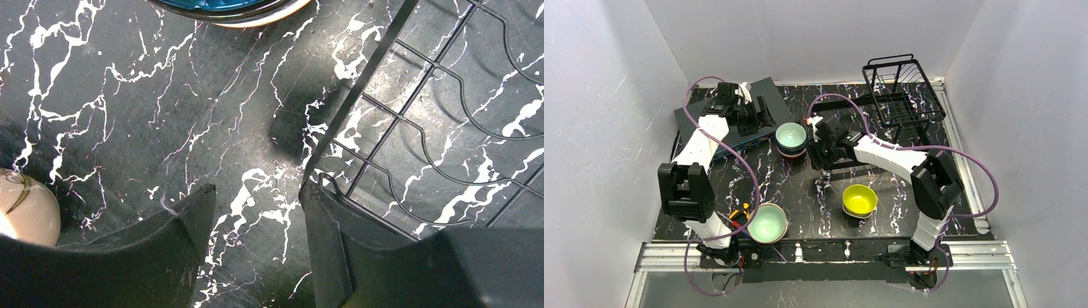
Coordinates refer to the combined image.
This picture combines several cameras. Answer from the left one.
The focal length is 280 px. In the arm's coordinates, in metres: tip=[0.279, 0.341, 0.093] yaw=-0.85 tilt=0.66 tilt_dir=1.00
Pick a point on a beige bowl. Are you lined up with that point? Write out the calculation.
Beige bowl: at (25, 208)
Going straight down, the gripper lands at: (281, 156)
Offset right in the image ≈ -0.206 m
Offset up in the image ≈ -0.042 m
Image right, in the arm's axes = (cos(yaw), sin(yaw)) = (cos(-0.85), sin(-0.85)) = (0.660, -0.751)
Image up, in the arm's axes = (-sin(yaw), cos(yaw)) = (0.751, 0.660)
Move = offset right × image right + offset up × image up = -0.206 × (0.660, -0.751) + (-0.042) × (0.751, 0.660) = (-0.168, 0.127) m
Target = tip + move = (0.279, 0.341) + (-0.168, 0.127) = (0.111, 0.468) m
Distance to move = √((-0.168)² + 0.127²) = 0.211 m
Lined up (within 0.02 m)? 0.211 ≥ 0.02, so no
